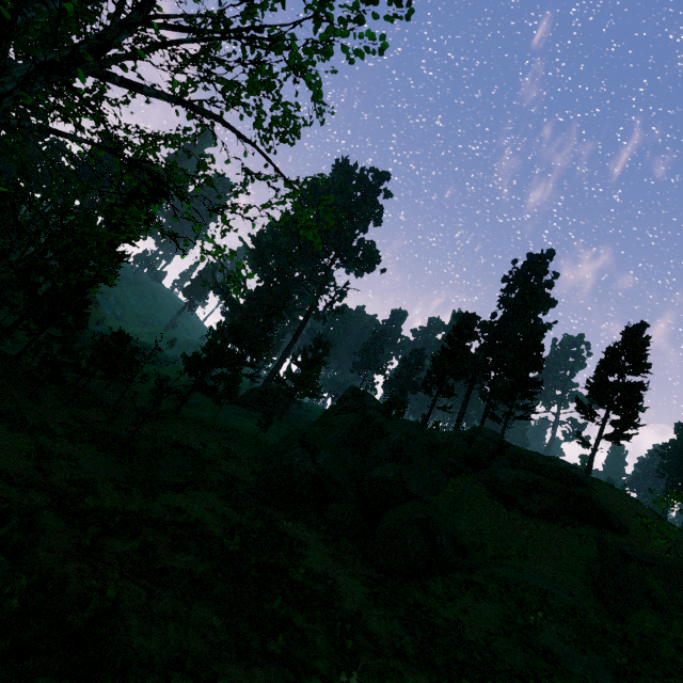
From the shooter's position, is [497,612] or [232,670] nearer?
[232,670]

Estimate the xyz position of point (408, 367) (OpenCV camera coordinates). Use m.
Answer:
(14.25, 5.58, 72.94)

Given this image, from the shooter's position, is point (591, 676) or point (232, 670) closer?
point (232, 670)

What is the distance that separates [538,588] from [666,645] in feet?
19.1

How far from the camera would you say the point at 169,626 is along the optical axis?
22.7 ft

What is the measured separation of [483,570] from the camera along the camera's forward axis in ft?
59.6

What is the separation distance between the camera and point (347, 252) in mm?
66500

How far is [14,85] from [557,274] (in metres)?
71.4

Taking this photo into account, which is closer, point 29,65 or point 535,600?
point 29,65

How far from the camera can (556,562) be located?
20.3 metres

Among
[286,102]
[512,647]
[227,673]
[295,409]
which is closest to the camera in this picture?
[227,673]

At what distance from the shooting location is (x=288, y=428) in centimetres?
5481

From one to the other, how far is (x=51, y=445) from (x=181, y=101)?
15.7m

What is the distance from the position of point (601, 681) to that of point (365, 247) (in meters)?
61.9

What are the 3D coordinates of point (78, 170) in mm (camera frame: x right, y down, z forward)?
(-56425, -36739, 73250)

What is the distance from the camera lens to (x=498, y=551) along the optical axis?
21.0 meters

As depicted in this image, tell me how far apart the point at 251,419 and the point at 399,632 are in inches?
1670

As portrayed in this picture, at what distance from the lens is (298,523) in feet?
63.0

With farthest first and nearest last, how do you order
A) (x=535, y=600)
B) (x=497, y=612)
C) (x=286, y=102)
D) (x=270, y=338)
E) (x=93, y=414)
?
(x=270, y=338), (x=93, y=414), (x=535, y=600), (x=497, y=612), (x=286, y=102)

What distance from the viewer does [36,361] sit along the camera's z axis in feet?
131

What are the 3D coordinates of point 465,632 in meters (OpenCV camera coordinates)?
(4.81, 11.26, 13.22)

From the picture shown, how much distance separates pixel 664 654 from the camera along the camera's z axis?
52.2ft

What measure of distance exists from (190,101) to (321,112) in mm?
4453
